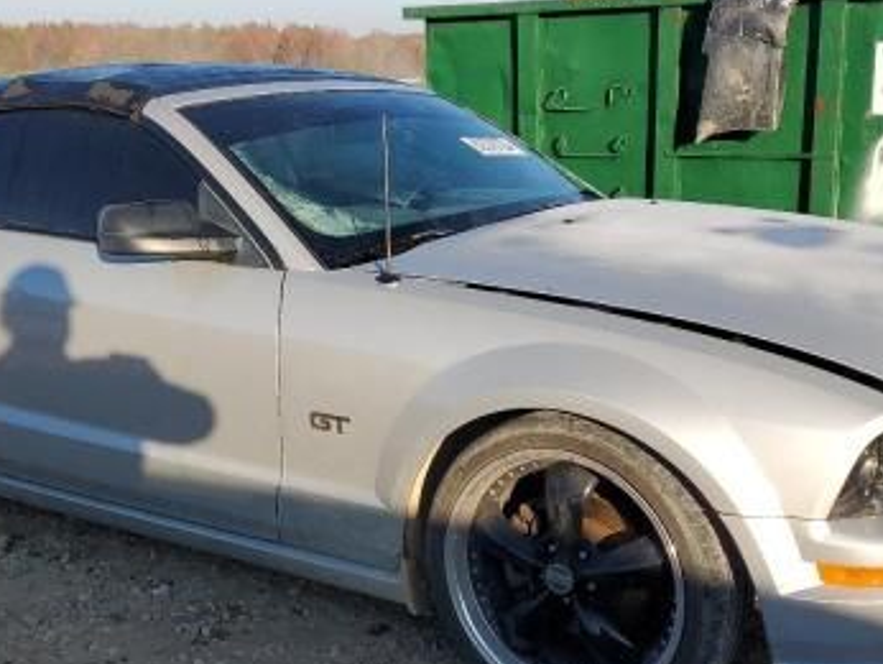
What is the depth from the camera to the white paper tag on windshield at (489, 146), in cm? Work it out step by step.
Opposite edges: (460, 139), (526, 153)
True size across the view ≈ 23.0 cm
Size in the image = √((526 - 460)² + (153 - 139)²) = 67 px
Focal length ≈ 1320 px
Depth = focal length × true size / size in the image = 1320 × 23.0 / 67 = 453.1 cm
